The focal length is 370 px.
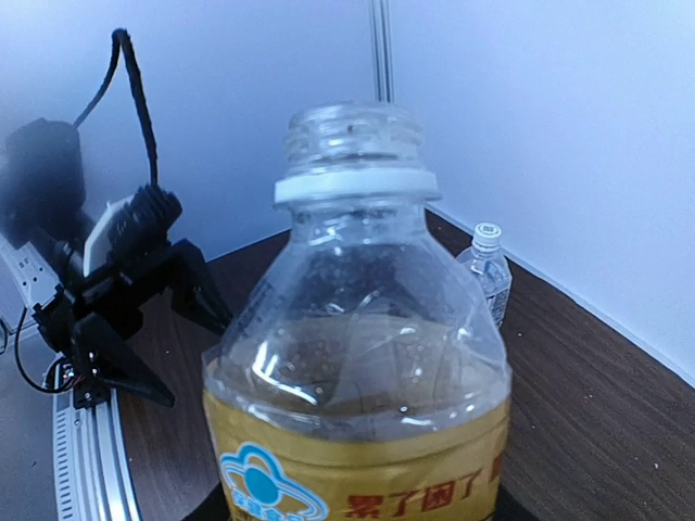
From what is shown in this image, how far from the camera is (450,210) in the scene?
79.0 centimetres

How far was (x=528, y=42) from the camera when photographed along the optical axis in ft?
1.519

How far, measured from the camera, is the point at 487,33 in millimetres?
519

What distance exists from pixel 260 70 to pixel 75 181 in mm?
530

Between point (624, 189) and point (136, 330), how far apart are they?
0.609 m

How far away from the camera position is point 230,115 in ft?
2.135

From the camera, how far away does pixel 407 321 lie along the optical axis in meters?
0.059

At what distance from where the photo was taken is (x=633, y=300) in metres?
0.461

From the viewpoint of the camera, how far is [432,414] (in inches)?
1.98

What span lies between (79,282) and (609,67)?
2.048 feet

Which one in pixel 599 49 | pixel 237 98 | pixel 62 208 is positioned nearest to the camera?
pixel 62 208

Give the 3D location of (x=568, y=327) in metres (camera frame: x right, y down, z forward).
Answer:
(0.335, 0.107, 0.498)

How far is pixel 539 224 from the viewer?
590 mm

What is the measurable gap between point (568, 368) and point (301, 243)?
509 mm

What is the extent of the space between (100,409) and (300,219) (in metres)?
0.566

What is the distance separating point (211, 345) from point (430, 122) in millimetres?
608

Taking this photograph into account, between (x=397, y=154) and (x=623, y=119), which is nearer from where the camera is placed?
(x=397, y=154)

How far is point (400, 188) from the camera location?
62mm

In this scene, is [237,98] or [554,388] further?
[237,98]

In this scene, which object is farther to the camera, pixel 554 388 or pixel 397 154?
pixel 554 388

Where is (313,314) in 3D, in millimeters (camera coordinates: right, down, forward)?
(-7, 9, 61)

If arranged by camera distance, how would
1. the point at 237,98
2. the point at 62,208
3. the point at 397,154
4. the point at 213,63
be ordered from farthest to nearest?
the point at 237,98 > the point at 213,63 > the point at 62,208 > the point at 397,154

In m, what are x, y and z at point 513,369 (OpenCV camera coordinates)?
(0.218, 0.151, 0.453)
